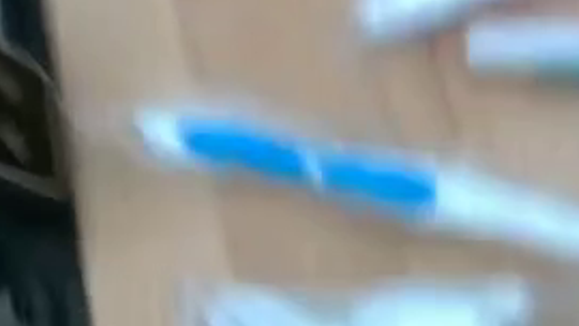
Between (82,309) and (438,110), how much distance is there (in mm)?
116

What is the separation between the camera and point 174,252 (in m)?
0.197

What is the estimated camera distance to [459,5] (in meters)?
0.198

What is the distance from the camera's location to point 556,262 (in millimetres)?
162

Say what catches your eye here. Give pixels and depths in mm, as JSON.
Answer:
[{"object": "blue toothbrush", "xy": [451, 196], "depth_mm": 169}]

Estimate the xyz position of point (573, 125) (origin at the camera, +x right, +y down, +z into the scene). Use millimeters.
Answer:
(68, -8, 179)

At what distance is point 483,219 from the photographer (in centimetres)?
16.5

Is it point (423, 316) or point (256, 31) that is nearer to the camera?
point (423, 316)

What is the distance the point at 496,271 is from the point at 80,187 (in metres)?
0.123

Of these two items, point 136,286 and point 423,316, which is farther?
point 136,286

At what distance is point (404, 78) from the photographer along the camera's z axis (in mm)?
196

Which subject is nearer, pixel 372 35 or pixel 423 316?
pixel 423 316

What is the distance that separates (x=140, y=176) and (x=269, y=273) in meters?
0.052

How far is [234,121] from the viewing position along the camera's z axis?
204 millimetres

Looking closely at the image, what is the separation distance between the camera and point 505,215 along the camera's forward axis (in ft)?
0.536

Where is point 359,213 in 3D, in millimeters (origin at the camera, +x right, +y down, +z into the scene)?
(18, 14, 184)

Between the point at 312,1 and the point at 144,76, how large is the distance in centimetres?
5.6

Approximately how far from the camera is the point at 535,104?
184 mm
